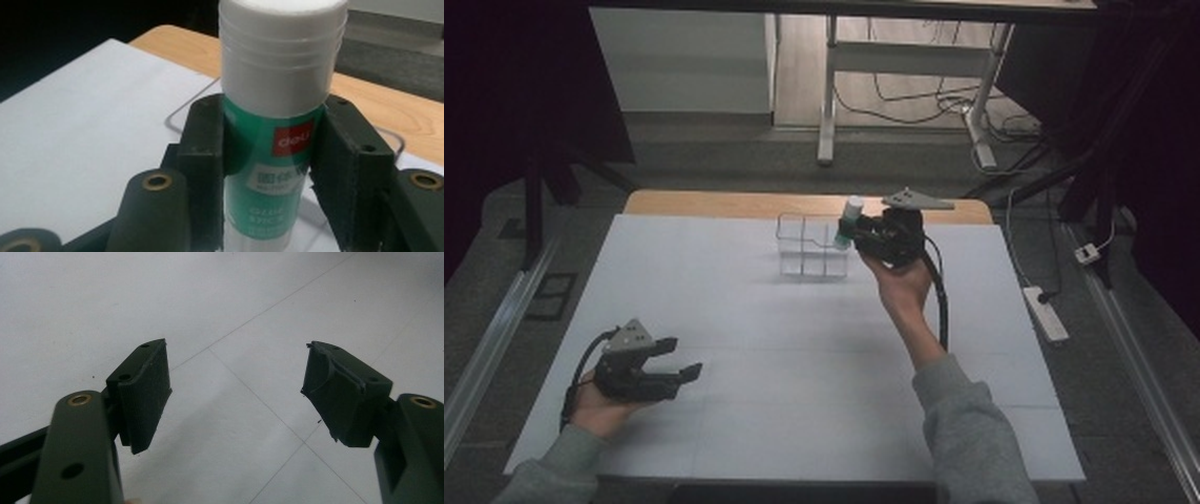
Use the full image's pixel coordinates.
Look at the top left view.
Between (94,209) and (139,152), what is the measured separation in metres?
0.07

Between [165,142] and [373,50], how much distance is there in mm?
1341

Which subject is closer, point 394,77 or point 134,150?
point 134,150

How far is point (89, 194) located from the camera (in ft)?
1.11

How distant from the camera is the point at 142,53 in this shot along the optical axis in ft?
1.68

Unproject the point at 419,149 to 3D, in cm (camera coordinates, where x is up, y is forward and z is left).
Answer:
(-2.1, 32.3, -18.0)

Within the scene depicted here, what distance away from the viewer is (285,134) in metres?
0.08

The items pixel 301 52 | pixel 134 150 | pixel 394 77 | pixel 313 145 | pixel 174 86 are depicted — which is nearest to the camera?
pixel 301 52

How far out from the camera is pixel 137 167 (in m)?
0.35

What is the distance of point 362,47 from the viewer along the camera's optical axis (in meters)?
1.50

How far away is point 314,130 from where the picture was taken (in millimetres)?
88

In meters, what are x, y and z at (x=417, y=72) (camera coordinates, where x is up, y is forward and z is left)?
(0.201, 1.328, -0.741)

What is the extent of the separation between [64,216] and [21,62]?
2.535 ft

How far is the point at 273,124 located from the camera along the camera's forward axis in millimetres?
82

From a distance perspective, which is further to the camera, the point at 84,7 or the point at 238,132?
the point at 84,7

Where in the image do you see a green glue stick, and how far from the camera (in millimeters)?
[276,136], 84 millimeters

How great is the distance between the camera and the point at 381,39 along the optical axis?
1.52m

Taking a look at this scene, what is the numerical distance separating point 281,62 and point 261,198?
0.138 feet
